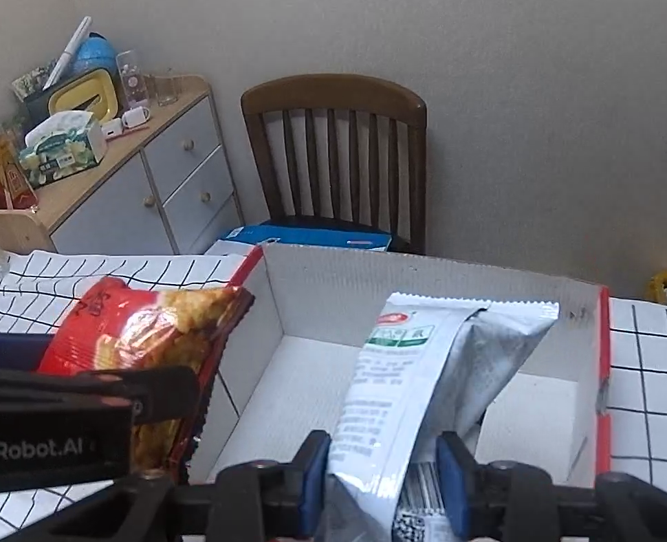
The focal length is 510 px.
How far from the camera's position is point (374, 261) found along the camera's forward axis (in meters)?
0.393

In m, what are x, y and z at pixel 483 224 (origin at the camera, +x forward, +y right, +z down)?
(1.212, 0.362, -0.117)

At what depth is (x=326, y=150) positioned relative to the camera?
1.185 meters

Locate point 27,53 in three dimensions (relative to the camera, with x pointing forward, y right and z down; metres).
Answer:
(0.959, -0.717, -0.518)

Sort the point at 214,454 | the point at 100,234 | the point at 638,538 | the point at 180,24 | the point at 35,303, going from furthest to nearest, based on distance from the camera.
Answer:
1. the point at 180,24
2. the point at 100,234
3. the point at 35,303
4. the point at 214,454
5. the point at 638,538

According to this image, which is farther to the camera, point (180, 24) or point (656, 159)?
point (180, 24)

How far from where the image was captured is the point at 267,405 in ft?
1.392

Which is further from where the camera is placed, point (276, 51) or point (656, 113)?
point (276, 51)

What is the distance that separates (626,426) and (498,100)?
0.833m

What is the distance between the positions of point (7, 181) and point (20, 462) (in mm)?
830

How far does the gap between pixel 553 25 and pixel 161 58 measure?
2.918 feet

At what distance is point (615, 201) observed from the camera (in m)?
1.066

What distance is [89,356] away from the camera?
0.178 m

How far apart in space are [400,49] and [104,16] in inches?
29.32

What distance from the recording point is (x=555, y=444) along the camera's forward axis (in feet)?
1.140

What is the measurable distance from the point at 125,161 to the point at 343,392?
0.689m

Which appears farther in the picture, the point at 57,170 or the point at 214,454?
the point at 57,170

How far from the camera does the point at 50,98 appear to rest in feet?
2.910

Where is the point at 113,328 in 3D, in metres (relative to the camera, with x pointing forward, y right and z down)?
(0.182, -0.085, 0.020)

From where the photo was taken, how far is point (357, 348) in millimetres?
460

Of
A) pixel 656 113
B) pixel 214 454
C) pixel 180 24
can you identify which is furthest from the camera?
pixel 180 24

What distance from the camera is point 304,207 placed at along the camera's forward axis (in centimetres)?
129.3

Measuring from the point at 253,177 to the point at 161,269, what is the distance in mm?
726
